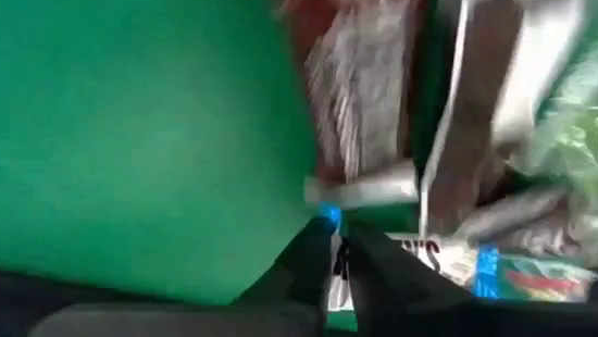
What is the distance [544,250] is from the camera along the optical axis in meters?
0.13

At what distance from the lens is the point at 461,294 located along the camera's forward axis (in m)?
0.06

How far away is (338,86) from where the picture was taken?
0.272ft

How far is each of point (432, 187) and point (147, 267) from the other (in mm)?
123

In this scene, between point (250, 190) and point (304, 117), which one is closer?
point (304, 117)

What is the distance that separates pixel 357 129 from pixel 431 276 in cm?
4.0

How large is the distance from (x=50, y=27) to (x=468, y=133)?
10.2 centimetres

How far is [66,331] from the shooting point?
0.114 ft

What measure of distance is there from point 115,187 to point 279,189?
0.179 feet

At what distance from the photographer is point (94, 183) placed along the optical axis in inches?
4.54

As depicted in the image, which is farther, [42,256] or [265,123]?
[42,256]

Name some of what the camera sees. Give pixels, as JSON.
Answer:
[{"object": "blue-and-white sweet", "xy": [435, 260]}]

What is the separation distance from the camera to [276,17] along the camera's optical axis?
8.0cm

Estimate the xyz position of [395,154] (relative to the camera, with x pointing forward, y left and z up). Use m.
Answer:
(0.096, -0.026, 0.004)

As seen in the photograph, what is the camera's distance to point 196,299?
177 millimetres

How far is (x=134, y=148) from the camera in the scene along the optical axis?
0.11 m

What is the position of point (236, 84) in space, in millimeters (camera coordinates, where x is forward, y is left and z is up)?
(93, 16, 22)

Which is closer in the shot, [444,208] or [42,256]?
[444,208]
